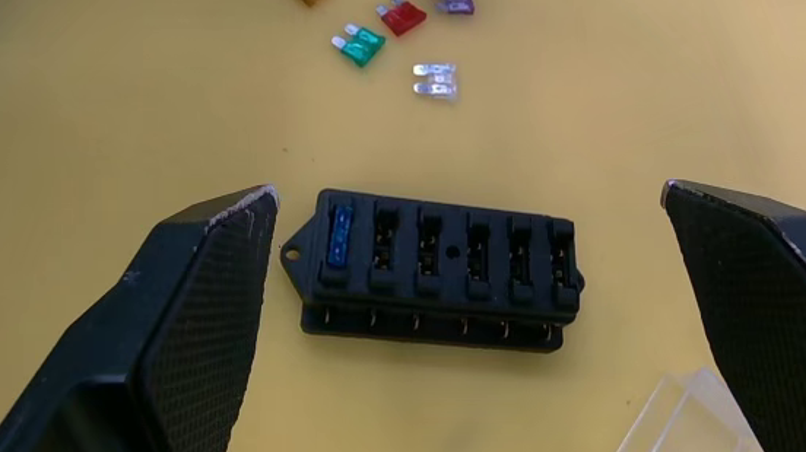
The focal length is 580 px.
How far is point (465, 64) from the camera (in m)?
0.259
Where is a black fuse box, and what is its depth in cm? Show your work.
Position in the image: (383, 267)
Edge pixels: (282, 258), (583, 283)
Apparent span = √((583 - 282)² + (283 - 258)²) = 302 px
Real span ≈ 10.4 cm
Depth = focal length × real span / apparent span = 580 × 10.4 / 302 = 20.0 cm
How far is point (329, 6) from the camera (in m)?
0.259
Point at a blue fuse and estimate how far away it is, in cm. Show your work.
Position in the image: (338, 252)
Edge pixels: (336, 267), (343, 206)
Apparent span = √((343 - 336)² + (267 - 206)²) = 61 px
Real span ≈ 2.0 cm
Depth = focal length × real span / apparent span = 580 × 2.0 / 61 = 19.0 cm
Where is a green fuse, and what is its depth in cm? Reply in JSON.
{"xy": [367, 44], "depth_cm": 24.9}
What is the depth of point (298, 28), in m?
0.251
